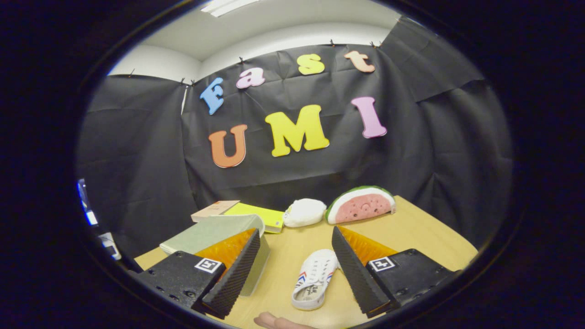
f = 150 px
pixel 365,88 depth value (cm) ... 72.5
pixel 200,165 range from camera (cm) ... 89.2
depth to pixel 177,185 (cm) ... 77.6
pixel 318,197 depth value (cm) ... 83.4
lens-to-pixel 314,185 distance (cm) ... 83.1
